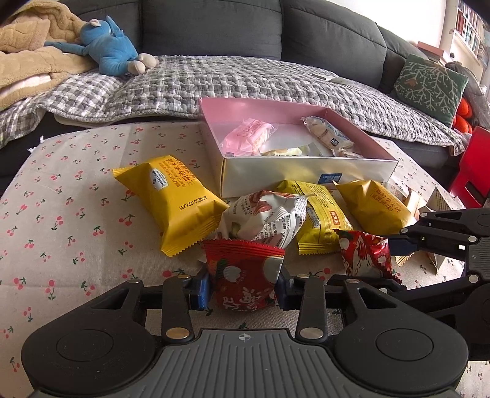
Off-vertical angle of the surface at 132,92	72 degrees
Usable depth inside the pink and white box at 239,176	1.9in
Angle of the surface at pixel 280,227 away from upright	36 degrees
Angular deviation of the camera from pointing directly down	49 degrees
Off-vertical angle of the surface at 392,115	62 degrees
